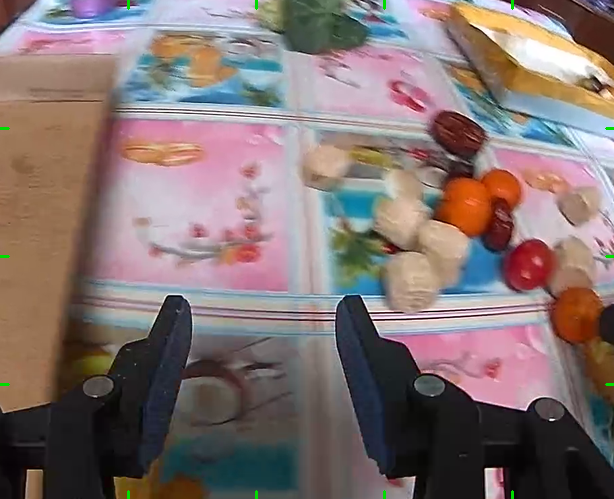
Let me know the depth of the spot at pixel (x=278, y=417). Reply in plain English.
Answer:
Somewhere near 165 millimetres.
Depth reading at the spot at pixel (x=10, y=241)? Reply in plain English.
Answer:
I'd say 177 millimetres.
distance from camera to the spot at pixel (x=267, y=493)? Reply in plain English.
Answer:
Roughly 144 millimetres.
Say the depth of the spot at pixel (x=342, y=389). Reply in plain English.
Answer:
176 millimetres.
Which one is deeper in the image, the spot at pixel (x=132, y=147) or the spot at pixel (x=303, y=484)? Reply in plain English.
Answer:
The farther one is the spot at pixel (x=132, y=147).
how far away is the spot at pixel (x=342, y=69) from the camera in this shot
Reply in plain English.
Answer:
336 millimetres or so.
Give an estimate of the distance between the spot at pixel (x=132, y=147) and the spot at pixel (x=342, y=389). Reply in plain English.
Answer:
Somewhere around 190 millimetres.
